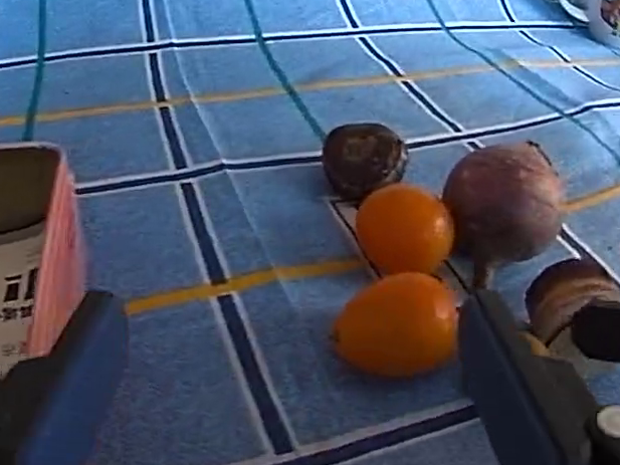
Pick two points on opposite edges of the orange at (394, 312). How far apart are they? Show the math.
Real size ~ 3.3 cm
Opposite edges: (394, 274), (394, 377)
Size in the image = 377 - 274 = 103 px
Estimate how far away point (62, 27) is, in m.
0.411
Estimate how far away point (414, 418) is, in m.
0.175
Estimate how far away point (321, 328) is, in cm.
20.7
